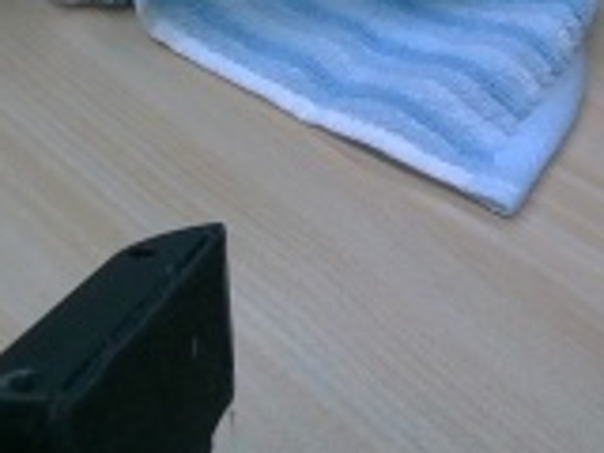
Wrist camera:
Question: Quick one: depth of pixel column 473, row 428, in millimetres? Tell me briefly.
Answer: Measured from the camera, pixel column 473, row 428 is 157 millimetres away.

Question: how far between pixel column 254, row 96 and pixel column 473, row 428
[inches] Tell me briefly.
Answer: Pixel column 254, row 96 and pixel column 473, row 428 are 4.1 inches apart.

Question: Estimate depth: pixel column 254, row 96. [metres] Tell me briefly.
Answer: Measured from the camera, pixel column 254, row 96 is 0.216 metres away.

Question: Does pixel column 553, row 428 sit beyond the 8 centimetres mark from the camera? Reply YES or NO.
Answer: YES

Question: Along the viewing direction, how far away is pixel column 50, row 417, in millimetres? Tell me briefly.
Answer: In this image, the depth of pixel column 50, row 417 is roughly 68 millimetres.

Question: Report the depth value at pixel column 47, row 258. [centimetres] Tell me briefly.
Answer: Seen from the camera, pixel column 47, row 258 lies at a depth of 18.2 centimetres.

